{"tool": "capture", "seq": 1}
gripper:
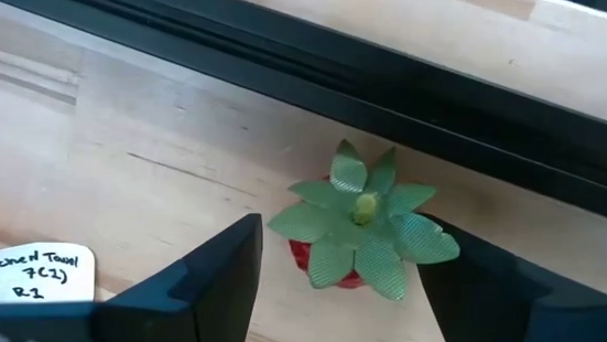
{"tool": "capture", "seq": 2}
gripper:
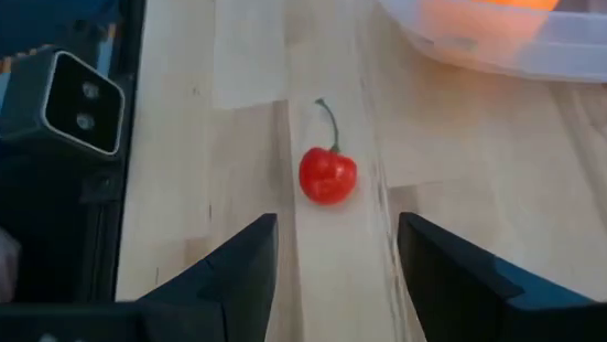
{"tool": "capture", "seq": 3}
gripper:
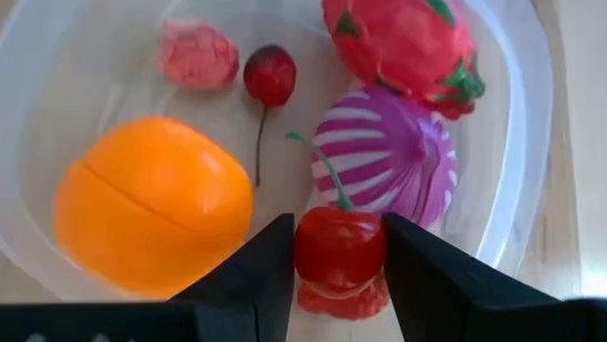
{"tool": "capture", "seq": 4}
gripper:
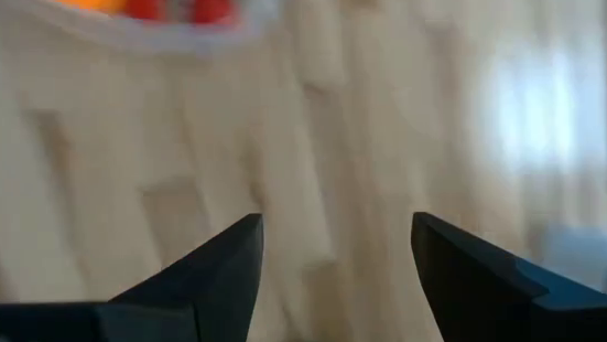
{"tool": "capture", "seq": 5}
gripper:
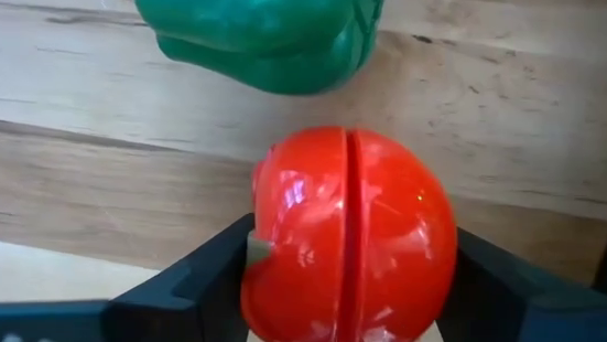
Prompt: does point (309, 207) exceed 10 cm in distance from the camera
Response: no

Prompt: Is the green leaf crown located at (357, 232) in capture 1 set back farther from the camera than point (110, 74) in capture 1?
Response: no

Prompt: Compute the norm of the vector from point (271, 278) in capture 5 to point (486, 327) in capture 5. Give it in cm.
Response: 4.4

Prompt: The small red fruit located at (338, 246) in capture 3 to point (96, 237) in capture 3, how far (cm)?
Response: 6.1

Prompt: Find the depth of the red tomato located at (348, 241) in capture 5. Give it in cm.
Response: 7.3

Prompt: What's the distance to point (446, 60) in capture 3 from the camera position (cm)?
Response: 12.8

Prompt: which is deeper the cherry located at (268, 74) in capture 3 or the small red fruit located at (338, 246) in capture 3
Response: cherry

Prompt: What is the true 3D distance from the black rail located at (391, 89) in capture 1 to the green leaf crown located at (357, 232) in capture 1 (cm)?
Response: 4.1

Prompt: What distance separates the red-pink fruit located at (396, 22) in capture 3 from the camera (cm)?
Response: 12.5

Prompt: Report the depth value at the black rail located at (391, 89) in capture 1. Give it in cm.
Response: 9.9

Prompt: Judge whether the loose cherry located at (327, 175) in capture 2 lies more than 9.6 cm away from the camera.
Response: yes

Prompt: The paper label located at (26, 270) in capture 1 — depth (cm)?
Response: 14.3

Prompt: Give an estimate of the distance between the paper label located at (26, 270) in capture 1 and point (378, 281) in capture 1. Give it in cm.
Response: 14.3

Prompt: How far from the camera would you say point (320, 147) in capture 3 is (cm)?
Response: 12.4

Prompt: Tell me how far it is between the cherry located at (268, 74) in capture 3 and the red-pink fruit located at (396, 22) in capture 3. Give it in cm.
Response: 5.0

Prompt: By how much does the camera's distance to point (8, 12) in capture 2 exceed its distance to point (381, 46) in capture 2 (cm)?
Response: 8.2

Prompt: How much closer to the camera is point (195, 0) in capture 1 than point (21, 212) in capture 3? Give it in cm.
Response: 2.4

